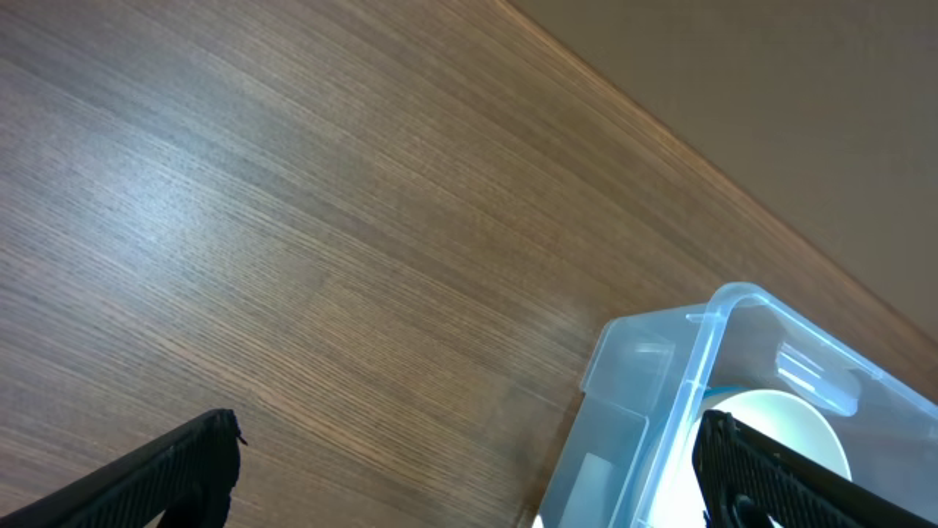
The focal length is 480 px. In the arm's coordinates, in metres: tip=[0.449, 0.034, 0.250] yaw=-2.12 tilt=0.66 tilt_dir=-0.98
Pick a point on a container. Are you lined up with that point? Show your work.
Container: pixel (737, 342)
Where the gripper would land if lowered vertically: (356, 359)
Error right in the picture: about 0.256 m
Error up in the picture: about 0.013 m
Picture right, in the arm's axes = (cos(yaw), sin(yaw)) = (cos(-2.12), sin(-2.12)) = (-0.522, -0.853)
Picture up, in the arm's axes = (-sin(yaw), cos(yaw)) = (0.853, -0.522)
Move = error right * picture right + error up * picture up = 0.256 * (-0.522, -0.853) + 0.013 * (0.853, -0.522) = (-0.123, -0.225) m
New position = tip + move = (0.449, 0.034) + (-0.123, -0.225) = (0.326, -0.191) m
Distance to move = sqrt((-0.123)^2 + (-0.225)^2) = 0.256 m
Lined up (within 0.02 m)? 0.256 >= 0.02, so no
